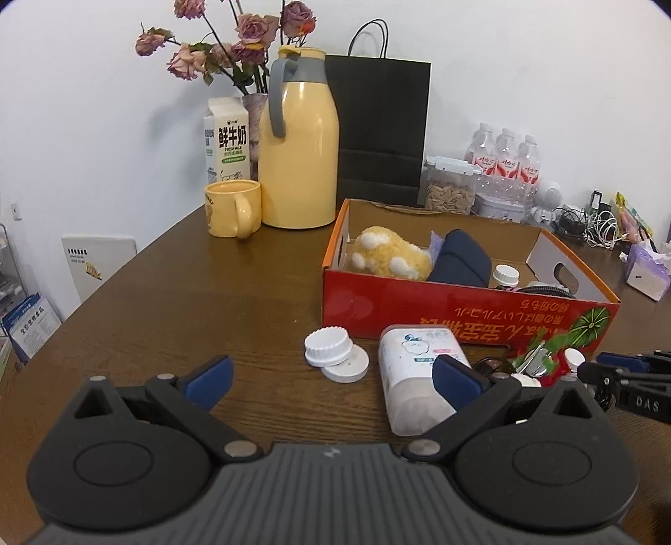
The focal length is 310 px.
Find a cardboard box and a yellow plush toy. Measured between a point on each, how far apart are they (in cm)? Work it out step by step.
Cardboard box: pixel (364, 303), depth: about 26.7 cm
Yellow plush toy: pixel (381, 252), depth: about 33.7 cm
Gap across the image: about 5.6 cm
Depth gap = 33.7 - 26.7 = 7.0 cm
Distance = sqrt(gap across the image^2 + depth gap^2) = sqrt(5.6^2 + 7.0^2) = 9.0 cm
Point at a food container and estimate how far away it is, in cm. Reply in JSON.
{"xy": [453, 178], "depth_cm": 57.2}
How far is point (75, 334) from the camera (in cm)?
25.8
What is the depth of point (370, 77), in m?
0.52
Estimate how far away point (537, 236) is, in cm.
43.3
